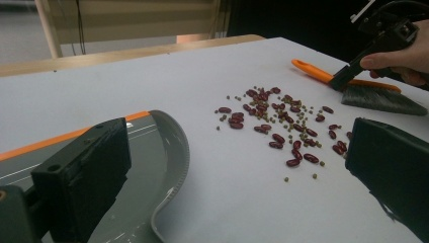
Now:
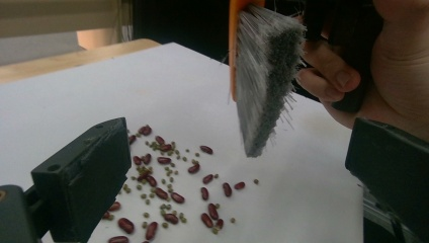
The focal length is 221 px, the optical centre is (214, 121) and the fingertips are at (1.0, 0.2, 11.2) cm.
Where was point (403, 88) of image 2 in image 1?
out of view
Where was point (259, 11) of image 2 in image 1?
out of view
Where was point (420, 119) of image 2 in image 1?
out of view
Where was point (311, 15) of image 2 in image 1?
out of view
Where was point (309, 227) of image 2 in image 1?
out of view
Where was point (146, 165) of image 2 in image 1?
[282, 110]
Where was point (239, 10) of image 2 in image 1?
out of view
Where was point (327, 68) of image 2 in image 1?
out of view
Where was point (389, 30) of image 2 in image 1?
out of view
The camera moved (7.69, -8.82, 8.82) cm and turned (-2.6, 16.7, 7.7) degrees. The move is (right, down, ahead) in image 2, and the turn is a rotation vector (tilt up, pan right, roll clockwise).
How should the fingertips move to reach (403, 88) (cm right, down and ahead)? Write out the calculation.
Match in image 1: out of view, so can't triangulate
Depth by eye ≈ 14.8 cm
Right of the camera = (x − centre x) × depth / focal length = (403 − 214) × 14.8 / 221 = 12.7 cm
Down from the camera = (y − centre y) × depth / focal length = (88 − 121) × 14.8 / 221 = -2.2 cm
Offset = (right, down, depth) − fingertips = (12.7, -2.2, 14.8) − (1.0, 0.2, 11.2) = (11.7, -2.4, 3.6) cm
Is that point where the fingertips would close? no
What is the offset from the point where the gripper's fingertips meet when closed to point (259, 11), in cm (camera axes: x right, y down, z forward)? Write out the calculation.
Match in image 1: out of view, so can't triangulate
Depth by eye ≈ 12.8 cm
Right of the camera = (x − centre x) × depth / focal length = (259 − 214) × 12.8 / 221 = 2.6 cm
Down from the camera = (y − centre y) × depth / focal length = (11 − 121) × 12.8 / 221 = -6.4 cm
Offset = (right, down, depth) − fingertips = (2.6, -6.4, 12.8) − (1.0, 0.2, 11.2) = (1.6, -6.6, 1.6) cm
Is that point where the fingertips would close? no
